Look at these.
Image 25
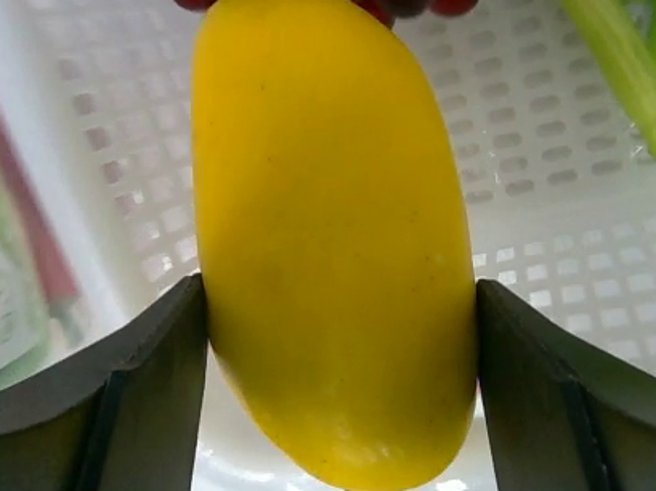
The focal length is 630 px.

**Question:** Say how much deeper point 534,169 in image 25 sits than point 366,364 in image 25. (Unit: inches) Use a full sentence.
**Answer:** The additional distance from the camera to point 534,169 in image 25, beyond point 366,364 in image 25, is 4.2 in.

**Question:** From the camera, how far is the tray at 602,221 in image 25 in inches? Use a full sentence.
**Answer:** The tray at 602,221 in image 25 sits 8.8 in from the camera.

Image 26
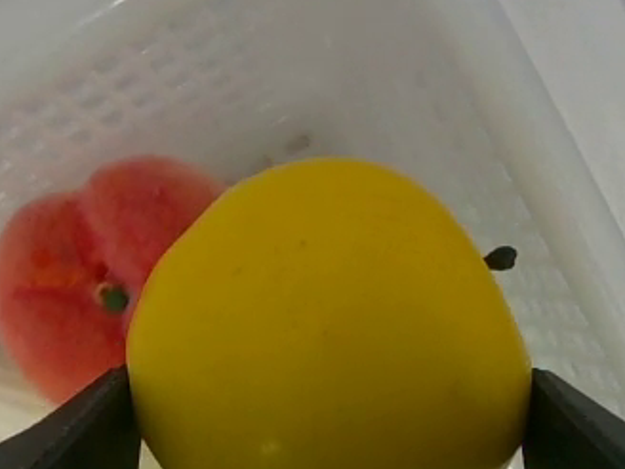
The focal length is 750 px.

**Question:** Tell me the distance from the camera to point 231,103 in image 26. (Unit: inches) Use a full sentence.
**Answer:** In camera coordinates, point 231,103 in image 26 has a depth of 9.4 in.

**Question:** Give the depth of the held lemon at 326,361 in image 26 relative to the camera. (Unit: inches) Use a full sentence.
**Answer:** The depth at the held lemon at 326,361 in image 26 is 4.7 in.

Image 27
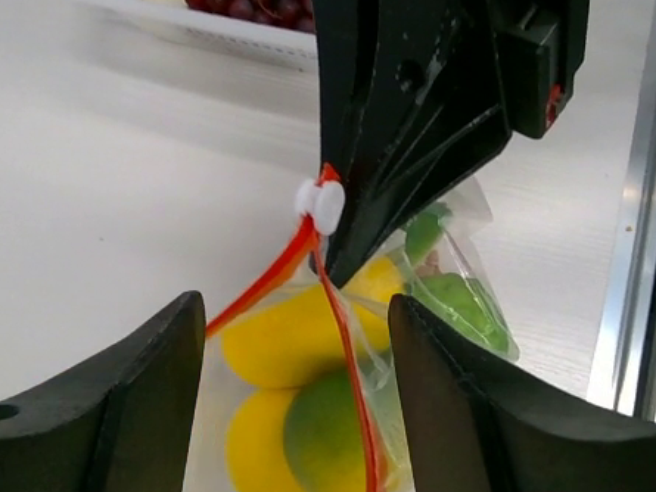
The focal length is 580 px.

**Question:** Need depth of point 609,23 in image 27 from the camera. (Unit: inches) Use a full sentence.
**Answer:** Point 609,23 in image 27 appears at a camera distance of 19.2 in.

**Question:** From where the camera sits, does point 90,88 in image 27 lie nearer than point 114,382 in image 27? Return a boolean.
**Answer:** False

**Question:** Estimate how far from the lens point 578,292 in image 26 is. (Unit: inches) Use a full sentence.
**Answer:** From where the picture was taken, point 578,292 in image 26 is about 7.3 in away.

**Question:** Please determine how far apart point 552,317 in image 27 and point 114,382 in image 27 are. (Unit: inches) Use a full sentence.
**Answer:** The distance from point 552,317 in image 27 to point 114,382 in image 27 is 15.6 in.

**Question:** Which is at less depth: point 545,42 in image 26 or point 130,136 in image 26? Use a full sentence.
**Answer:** Looking at point 545,42 in image 26 and point 130,136 in image 26, what sits nearer the lens is point 130,136 in image 26.

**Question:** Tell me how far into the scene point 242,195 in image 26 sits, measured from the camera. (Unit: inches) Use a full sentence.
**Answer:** The estimated depth of point 242,195 in image 26 from the camera is 5.2 in.

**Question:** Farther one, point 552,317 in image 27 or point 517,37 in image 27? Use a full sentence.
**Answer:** Checking point 552,317 in image 27 against point 517,37 in image 27, the farther from the camera turns out to be point 552,317 in image 27.

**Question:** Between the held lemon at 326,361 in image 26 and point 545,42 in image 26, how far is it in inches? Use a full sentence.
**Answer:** The 3D distance between point 545,42 in image 26 and the held lemon at 326,361 in image 26 comes to 8.0 in.

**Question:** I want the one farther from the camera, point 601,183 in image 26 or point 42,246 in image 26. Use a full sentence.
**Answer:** From the camera's viewpoint, the farther of point 601,183 in image 26 and point 42,246 in image 26 is point 601,183 in image 26.

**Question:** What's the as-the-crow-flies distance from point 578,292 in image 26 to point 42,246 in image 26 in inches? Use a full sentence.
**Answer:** The distance from point 578,292 in image 26 to point 42,246 in image 26 is 5.6 in.

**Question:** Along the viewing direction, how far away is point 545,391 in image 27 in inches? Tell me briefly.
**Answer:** Point 545,391 in image 27 is at a depth of 3.5 in.

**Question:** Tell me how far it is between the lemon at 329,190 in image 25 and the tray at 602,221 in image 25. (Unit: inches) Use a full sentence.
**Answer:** Measured in 3D, the distance from the lemon at 329,190 in image 25 to the tray at 602,221 in image 25 is 5.2 in.

